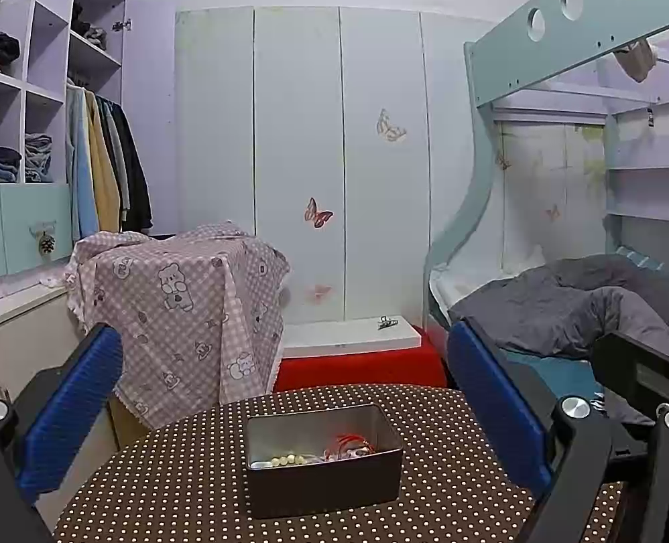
Give me the direct distance from pixel column 534, row 114 to pixel column 121, row 146.
A: 1.9 metres
B: 3.4 metres
Answer:
A
What's the z-distance of pixel column 421, row 134 from the camera?
A: 1.2 metres
B: 1.8 metres
Answer:
B
What depth does the camera see pixel column 534, row 114 at?
A: 3.8 metres
B: 8.0 metres
C: 17.0 metres
D: 1.8 metres
Answer:
D
How much is the distance from pixel column 472, row 375 to pixel column 421, row 134?
A: 3.3 metres
B: 0.5 metres
C: 1.0 metres
D: 1.8 metres
Answer:
D
